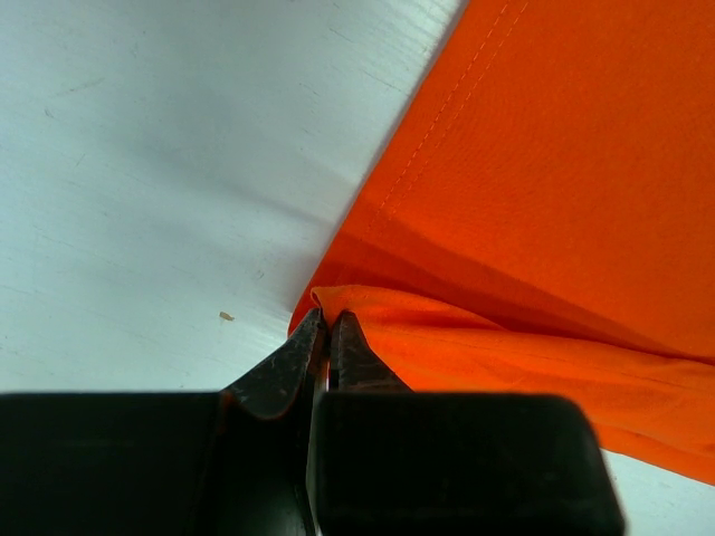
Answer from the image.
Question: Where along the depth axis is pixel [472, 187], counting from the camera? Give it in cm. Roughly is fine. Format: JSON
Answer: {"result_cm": 18}

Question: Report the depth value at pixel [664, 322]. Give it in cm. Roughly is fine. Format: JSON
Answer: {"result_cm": 21}

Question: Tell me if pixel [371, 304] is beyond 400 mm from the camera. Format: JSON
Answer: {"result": false}

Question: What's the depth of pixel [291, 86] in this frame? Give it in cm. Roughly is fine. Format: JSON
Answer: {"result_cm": 16}

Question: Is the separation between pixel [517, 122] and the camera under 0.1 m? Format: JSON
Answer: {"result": false}

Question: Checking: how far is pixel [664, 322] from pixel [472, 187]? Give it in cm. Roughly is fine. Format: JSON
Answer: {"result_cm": 13}

